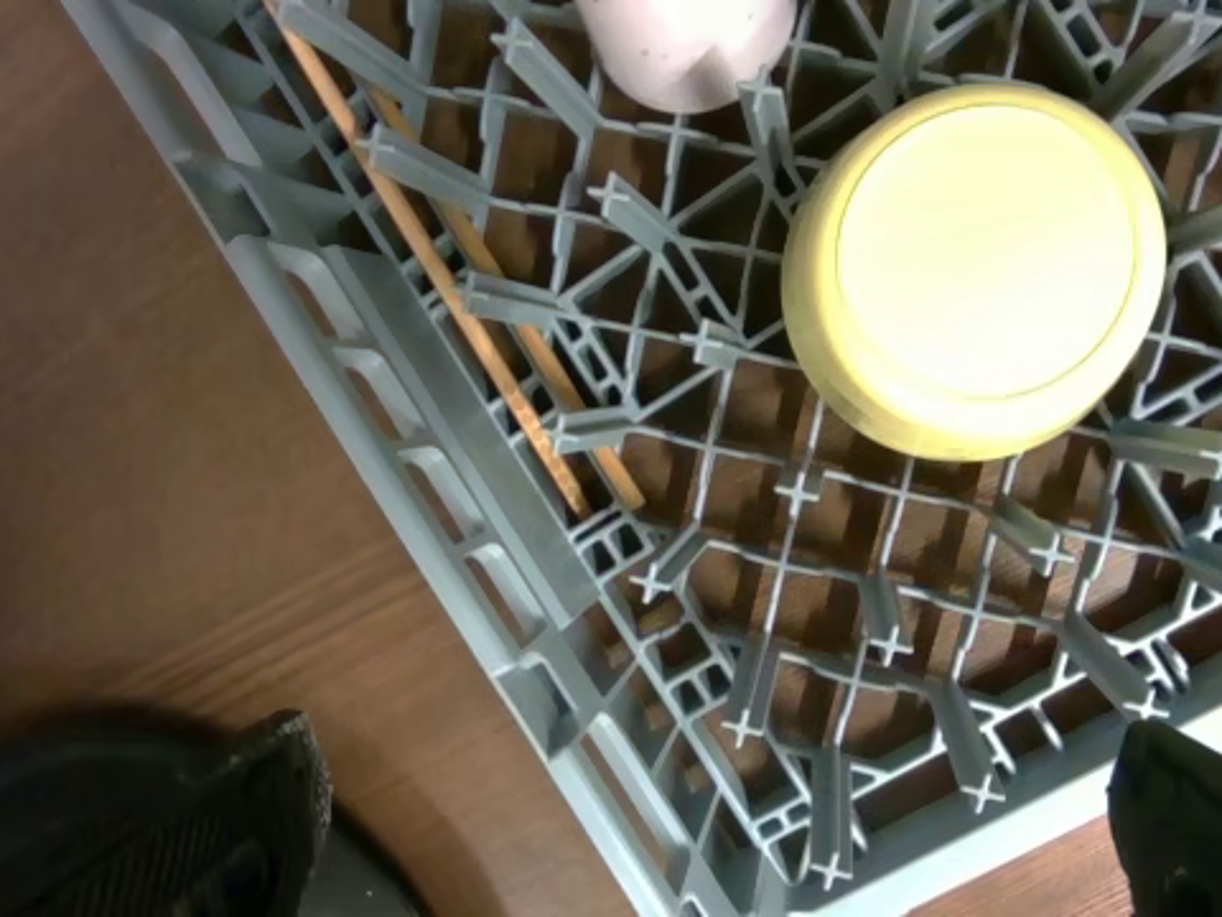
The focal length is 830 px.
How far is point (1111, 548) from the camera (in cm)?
32.4
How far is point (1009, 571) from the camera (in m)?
0.33
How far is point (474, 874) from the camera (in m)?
0.38
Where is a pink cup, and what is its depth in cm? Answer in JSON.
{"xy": [678, 47], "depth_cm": 26.2}
